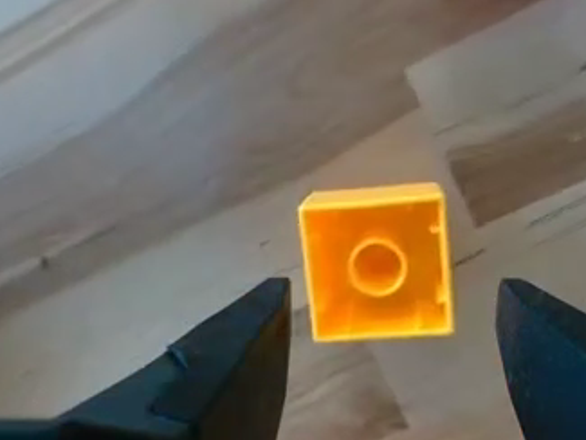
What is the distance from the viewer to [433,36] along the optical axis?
13.6 centimetres

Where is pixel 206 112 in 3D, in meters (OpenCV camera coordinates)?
(-0.021, -0.027, 0.150)

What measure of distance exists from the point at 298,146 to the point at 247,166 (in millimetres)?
14

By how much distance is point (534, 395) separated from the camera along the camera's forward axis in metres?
0.09

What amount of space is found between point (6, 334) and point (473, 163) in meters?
0.14

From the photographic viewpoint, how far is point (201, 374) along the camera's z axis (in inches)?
2.75

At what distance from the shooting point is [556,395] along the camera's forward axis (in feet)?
0.27

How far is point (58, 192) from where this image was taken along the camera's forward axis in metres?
0.16

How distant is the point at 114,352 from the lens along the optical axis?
0.554ft

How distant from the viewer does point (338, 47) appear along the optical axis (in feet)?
0.46

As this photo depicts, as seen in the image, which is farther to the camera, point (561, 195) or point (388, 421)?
point (388, 421)

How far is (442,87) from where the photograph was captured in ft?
0.45

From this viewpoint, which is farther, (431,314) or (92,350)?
(92,350)

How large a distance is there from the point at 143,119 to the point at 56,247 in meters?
0.04

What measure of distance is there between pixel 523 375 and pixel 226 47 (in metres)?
0.10

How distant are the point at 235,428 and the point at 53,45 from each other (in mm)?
121

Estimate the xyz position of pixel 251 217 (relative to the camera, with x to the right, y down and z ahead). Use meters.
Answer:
(-0.010, -0.001, 0.154)

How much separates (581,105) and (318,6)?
0.07 meters

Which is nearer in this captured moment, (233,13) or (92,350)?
(233,13)

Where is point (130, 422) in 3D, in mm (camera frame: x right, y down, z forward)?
(-16, 20, 59)

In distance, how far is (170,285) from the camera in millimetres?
162
